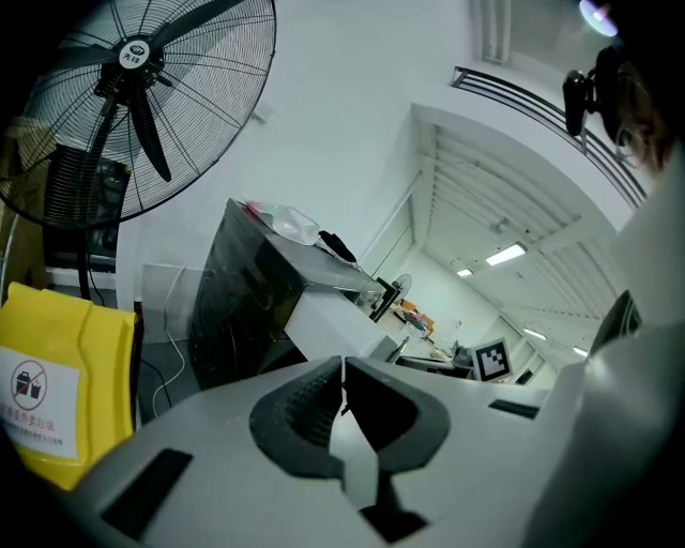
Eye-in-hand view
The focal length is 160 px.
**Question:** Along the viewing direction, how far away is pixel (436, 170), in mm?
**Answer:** 2003 millimeters.

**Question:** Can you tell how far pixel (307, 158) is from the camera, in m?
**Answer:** 0.852 meters.

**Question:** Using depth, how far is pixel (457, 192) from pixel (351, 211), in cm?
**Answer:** 192.1 centimeters.

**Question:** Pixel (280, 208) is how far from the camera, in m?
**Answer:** 0.407 meters.

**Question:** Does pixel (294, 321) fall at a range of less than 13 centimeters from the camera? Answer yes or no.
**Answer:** No.

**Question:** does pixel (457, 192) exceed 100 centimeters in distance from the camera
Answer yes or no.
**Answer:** Yes.

